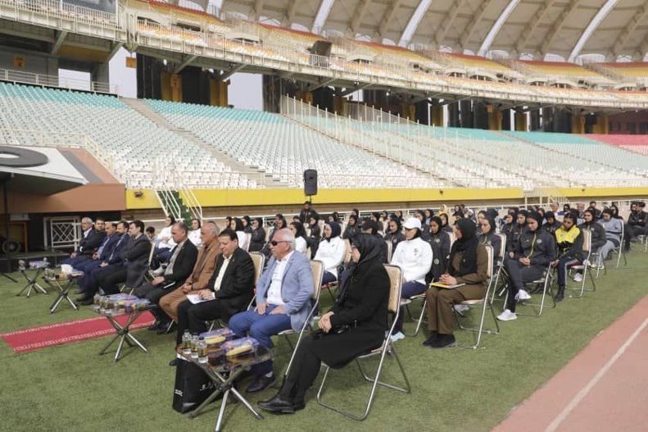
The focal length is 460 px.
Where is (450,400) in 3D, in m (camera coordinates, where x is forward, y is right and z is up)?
(3.87, 1.06, -1.55)

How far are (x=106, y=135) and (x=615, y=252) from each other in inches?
690

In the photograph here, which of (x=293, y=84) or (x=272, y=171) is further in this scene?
(x=293, y=84)

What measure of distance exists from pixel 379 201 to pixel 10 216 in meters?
12.8

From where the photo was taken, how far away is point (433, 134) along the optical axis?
3362 cm

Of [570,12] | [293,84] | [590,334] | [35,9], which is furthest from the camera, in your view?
[570,12]

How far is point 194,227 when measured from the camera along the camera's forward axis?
10.3m

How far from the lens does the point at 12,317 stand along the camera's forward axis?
6.78 m

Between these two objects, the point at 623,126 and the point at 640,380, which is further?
the point at 623,126

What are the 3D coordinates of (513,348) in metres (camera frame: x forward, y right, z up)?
(5.16, 2.12, -1.48)

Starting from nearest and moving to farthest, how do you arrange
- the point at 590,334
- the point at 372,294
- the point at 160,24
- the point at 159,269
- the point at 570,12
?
1. the point at 372,294
2. the point at 590,334
3. the point at 159,269
4. the point at 160,24
5. the point at 570,12

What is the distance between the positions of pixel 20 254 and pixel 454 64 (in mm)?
41461

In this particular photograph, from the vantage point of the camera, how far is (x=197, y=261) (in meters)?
5.87

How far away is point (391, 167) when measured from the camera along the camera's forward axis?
23.4 metres

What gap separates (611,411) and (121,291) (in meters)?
6.86

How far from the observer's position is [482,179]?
2470 centimetres

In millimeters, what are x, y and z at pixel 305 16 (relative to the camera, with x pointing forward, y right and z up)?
(42000, -1641, 18128)

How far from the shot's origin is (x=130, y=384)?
170 inches

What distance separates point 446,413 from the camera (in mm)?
3643

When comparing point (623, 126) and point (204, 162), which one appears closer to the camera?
point (204, 162)

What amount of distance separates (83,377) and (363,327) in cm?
280

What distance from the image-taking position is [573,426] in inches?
134

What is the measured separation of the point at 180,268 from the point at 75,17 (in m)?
22.3
